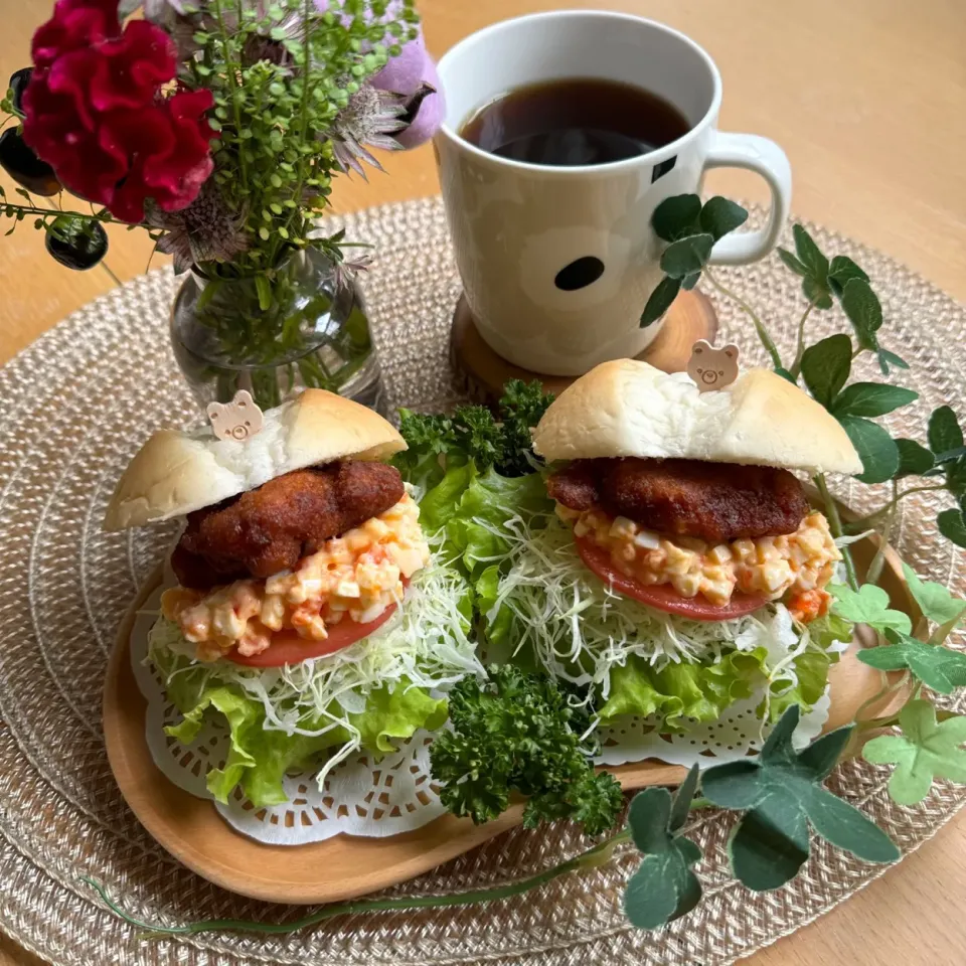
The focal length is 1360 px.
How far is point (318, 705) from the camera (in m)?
0.39
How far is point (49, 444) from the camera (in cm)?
48.8
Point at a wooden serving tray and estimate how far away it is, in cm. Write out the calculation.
Position in the image: (363, 854)
Edge pixels: (146, 824), (901, 697)
Apparent span = sqrt((901 - 146)**2 + (824 - 697)**2) = 766 px
True span ~ 21.5 cm
Distance = focal length * true span / apparent span = 1360 * 21.5 / 766 = 38.2 cm
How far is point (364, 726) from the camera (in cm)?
39.3
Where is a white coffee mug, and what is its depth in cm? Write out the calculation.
Position in the image: (584, 200)
Edge pixels: (532, 369), (629, 16)
Apparent span = sqrt((629 - 532)**2 + (369 - 16)**2) = 366 px
True span ~ 11.7 cm
Distance = focal length * true span / apparent span = 1360 * 11.7 / 366 = 43.5 cm
